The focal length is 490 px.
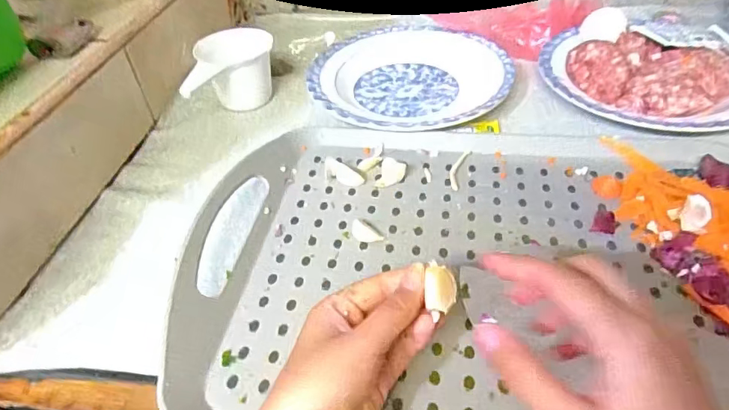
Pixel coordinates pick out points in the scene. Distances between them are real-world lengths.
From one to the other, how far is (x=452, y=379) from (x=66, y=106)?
1.197ft

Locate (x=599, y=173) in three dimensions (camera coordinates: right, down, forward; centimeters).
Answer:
(20.6, -2.8, 42.8)

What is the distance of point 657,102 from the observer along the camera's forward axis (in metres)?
0.467

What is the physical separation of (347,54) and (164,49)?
20.3 centimetres

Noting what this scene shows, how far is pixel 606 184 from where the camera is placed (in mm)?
414

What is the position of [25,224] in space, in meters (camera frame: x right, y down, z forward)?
(-0.250, 0.015, 0.361)

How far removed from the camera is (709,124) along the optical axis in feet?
1.418

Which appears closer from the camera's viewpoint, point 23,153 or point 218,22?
point 23,153

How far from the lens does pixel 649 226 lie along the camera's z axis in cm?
37.4

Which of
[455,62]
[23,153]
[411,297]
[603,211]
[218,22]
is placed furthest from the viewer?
[218,22]

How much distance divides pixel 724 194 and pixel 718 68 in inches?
6.79

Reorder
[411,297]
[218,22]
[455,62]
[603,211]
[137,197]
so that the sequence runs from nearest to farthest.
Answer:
[411,297] < [603,211] < [137,197] < [455,62] < [218,22]

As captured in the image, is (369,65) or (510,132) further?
(369,65)

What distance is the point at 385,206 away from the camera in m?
0.420

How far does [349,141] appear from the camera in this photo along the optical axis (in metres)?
0.480

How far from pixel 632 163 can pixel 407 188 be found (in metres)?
0.196

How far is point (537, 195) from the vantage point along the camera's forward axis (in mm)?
416

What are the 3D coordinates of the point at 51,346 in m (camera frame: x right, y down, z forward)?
(-0.221, 0.100, 0.345)

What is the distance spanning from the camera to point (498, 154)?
45.4 centimetres

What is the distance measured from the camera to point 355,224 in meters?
0.405

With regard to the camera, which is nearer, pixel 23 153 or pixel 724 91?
pixel 23 153

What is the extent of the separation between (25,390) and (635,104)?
21.77 inches

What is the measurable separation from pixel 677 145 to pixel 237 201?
15.63 inches
